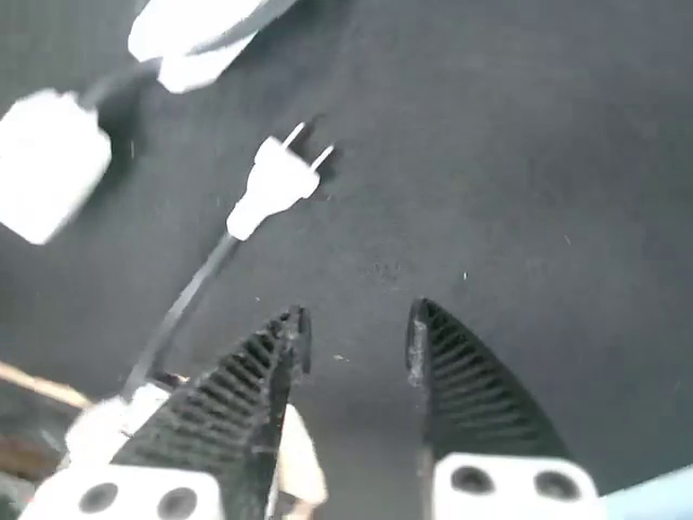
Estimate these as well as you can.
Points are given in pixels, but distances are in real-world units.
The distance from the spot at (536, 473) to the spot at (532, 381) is 6.4 in.
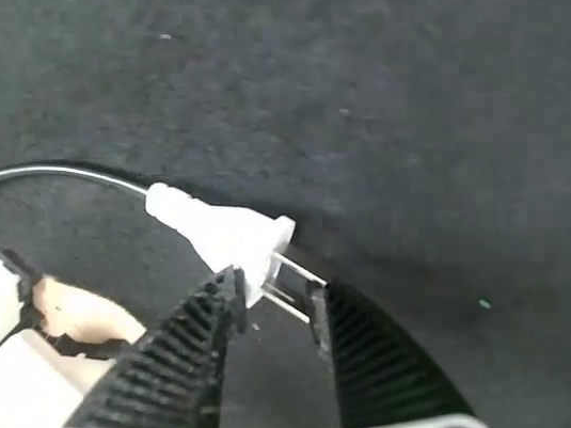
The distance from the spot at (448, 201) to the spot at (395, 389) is 1.9 in.
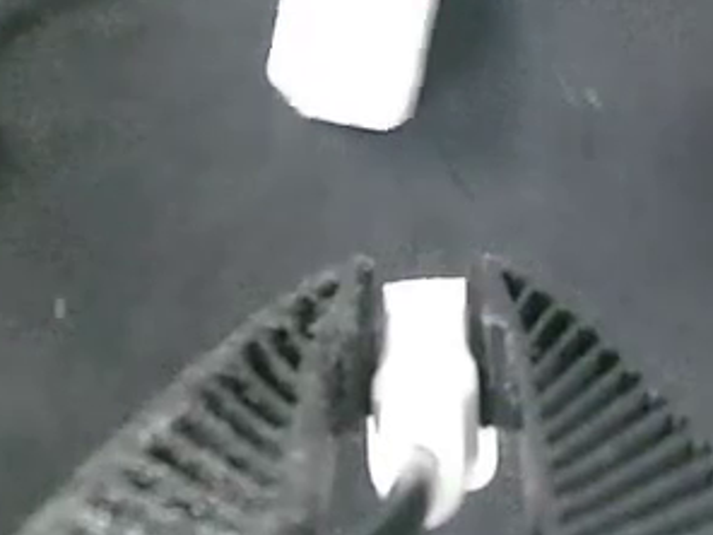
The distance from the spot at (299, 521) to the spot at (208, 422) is 0.6 in.
